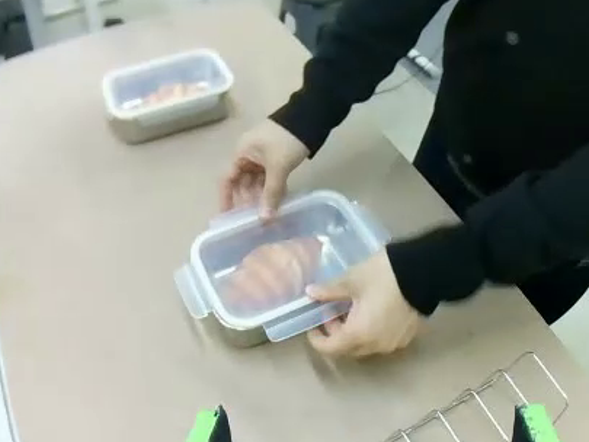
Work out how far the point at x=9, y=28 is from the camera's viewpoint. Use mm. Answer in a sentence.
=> Relative to the camera, the point at x=9, y=28 sits at a depth of 2506 mm.
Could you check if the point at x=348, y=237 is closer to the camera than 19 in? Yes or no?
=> no
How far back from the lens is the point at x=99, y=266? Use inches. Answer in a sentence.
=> Looking through the camera, the point at x=99, y=266 is about 24.2 in away.
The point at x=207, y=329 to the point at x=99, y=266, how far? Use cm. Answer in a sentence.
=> The direct distance between the point at x=207, y=329 and the point at x=99, y=266 works out to 16.6 cm.
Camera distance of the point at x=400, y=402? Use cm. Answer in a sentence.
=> The camera sees the point at x=400, y=402 at a depth of 50.7 cm.
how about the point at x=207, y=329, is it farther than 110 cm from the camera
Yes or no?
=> no
